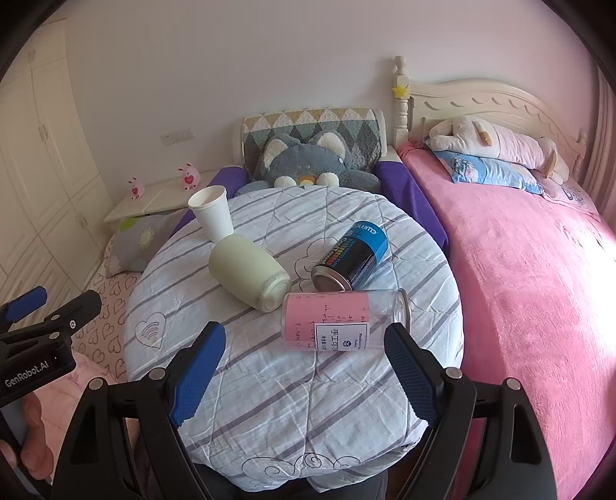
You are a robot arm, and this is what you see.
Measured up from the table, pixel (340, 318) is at 6.0cm.
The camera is 26.6cm above the table.
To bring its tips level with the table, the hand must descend 14.8cm.
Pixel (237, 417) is 0.0cm above the table.
